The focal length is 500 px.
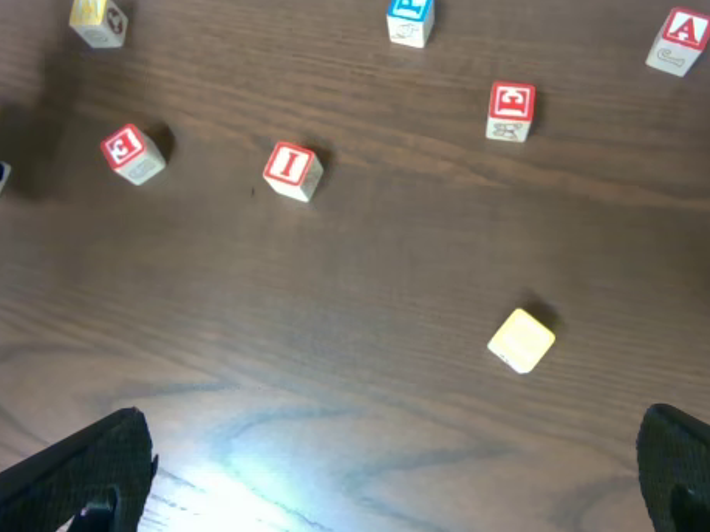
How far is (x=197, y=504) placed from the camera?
349 mm

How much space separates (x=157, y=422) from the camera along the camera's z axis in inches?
14.50

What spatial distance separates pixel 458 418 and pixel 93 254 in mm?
309

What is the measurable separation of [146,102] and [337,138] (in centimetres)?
17.4

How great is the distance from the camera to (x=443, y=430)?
1.090 ft

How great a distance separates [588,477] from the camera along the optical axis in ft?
1.016

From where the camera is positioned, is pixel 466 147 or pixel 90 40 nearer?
pixel 466 147

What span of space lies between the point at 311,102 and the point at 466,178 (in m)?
0.142

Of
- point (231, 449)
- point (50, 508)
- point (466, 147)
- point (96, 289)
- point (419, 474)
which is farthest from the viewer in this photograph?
point (96, 289)

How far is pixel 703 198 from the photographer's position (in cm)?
33.8

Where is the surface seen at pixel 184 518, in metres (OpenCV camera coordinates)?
(-0.115, 0.172, 0.348)

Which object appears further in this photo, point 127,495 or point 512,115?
point 512,115

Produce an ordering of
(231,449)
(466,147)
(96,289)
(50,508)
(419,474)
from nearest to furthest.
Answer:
(50,508) → (419,474) → (231,449) → (466,147) → (96,289)

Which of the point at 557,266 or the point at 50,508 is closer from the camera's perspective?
the point at 50,508

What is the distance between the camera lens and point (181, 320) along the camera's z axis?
38.4cm

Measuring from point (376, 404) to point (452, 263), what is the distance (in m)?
0.112

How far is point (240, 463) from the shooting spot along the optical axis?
0.351 meters

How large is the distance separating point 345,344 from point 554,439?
15.3 cm

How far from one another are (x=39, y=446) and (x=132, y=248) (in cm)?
15.8

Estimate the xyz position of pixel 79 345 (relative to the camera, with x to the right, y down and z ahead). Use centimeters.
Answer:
(-20.8, 6.1, 39.4)

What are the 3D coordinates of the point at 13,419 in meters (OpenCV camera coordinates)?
(-0.254, 0.115, 0.388)

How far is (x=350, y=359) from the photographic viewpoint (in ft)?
1.164

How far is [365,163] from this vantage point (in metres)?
0.390
